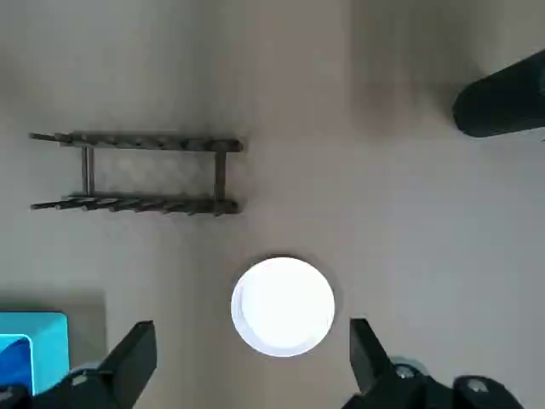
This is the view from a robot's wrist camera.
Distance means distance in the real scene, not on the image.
- How far is the spot at pixel [147, 296] located from the spot at pixel [427, 31]?
- It's about 677mm.
- Give the depth of the plate near [282, 306] relative to the camera.
- It's 604mm away.
- camera to the spot at pixel [147, 296] distance pls
- Looks like 606mm.
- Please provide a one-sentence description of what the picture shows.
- The picture shows a dark rack, a round white plate-like object, a black cylindrical object and a light blue container holding something darker blue on a pale surface, with black gripper fingers visible at the bottom edge.
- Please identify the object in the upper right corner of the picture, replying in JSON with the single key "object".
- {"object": "black cylindrical object"}
- Tell me the distance from the viewpoint to the spot at pixel [220, 225].
- I'd estimate 591mm.
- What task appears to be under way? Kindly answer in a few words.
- Possibly placing a plate in a rack
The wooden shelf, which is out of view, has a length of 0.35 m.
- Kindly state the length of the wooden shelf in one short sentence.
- The length of the wooden shelf is 0.35 m.
